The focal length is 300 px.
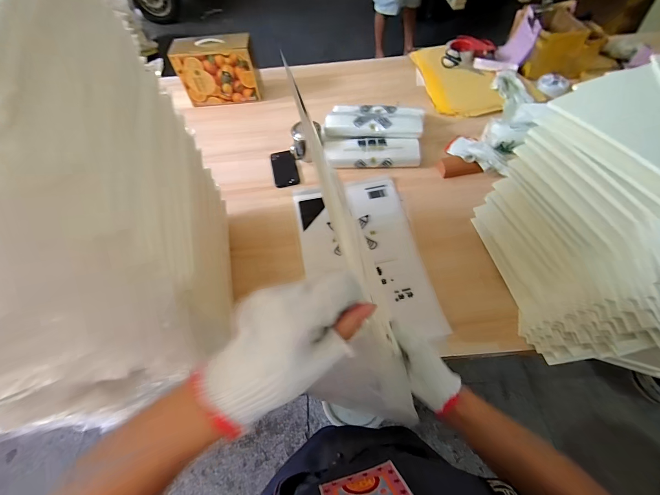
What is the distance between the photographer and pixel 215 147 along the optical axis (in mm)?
1089

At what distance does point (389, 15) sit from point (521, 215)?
7.396 ft

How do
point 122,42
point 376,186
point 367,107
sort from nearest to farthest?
point 122,42
point 376,186
point 367,107

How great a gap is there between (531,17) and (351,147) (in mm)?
742

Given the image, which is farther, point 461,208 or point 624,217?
point 461,208

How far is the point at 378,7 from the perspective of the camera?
2.145m

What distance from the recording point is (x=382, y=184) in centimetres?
85.8

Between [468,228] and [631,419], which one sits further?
[631,419]

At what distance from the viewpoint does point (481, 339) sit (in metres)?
0.721

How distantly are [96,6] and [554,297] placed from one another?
801mm

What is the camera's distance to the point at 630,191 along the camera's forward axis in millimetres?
381

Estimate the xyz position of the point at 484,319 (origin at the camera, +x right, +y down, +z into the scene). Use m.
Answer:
(0.381, 0.178, 0.728)

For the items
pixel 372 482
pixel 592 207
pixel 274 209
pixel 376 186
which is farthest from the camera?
pixel 376 186

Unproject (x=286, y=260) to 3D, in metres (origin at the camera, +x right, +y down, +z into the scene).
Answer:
(-0.118, 0.035, 0.799)

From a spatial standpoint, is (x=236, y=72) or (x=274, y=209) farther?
(x=236, y=72)

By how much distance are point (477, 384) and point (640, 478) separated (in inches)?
20.81

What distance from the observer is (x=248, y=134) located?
42.57 inches

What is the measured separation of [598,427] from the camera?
106.6 centimetres

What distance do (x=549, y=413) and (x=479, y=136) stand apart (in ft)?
3.636

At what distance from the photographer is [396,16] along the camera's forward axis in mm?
2162

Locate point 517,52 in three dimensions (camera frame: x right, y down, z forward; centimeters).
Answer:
(66.5, -68.9, 104.0)

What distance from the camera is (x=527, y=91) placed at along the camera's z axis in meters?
0.988

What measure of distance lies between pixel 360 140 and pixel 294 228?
13.72 inches
